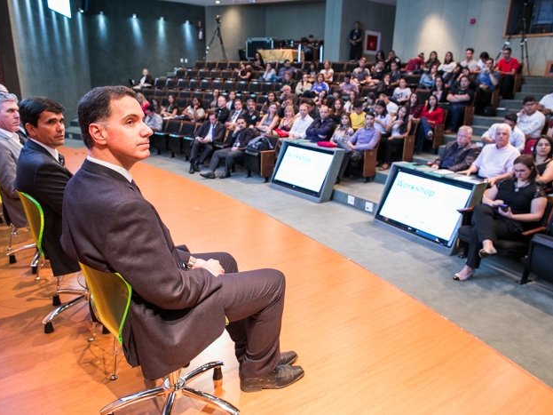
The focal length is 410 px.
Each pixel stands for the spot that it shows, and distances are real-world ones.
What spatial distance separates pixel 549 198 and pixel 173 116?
7.28m

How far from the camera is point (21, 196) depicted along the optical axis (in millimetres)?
2107

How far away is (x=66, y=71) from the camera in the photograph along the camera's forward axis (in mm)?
10718

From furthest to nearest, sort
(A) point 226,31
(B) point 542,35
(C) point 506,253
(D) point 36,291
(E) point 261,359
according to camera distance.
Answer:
1. (A) point 226,31
2. (B) point 542,35
3. (C) point 506,253
4. (D) point 36,291
5. (E) point 261,359

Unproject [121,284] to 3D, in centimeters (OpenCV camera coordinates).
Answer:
(-50, 25, 133)

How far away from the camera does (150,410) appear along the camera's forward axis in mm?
1728

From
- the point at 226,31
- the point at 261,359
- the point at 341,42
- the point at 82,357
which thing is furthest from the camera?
the point at 226,31

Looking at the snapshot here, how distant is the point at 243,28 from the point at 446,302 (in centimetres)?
1497

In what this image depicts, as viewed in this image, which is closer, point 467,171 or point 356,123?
point 467,171

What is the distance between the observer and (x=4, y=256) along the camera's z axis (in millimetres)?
3176

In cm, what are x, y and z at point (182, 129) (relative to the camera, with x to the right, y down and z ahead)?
(-178, -148, 774)

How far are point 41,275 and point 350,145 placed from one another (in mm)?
3989

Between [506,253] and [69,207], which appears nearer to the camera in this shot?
[69,207]

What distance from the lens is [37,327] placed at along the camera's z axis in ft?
7.45

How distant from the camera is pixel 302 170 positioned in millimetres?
5309

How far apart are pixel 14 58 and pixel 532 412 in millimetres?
10197

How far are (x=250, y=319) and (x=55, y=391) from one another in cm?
94

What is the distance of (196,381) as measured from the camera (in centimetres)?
189

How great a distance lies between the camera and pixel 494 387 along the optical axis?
1.88 metres

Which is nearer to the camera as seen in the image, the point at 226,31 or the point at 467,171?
the point at 467,171

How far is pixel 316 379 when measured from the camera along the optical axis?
6.23 ft

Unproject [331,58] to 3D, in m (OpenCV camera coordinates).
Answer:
(1.70, -4.59, 12.46)

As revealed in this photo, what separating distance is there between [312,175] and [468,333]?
312cm
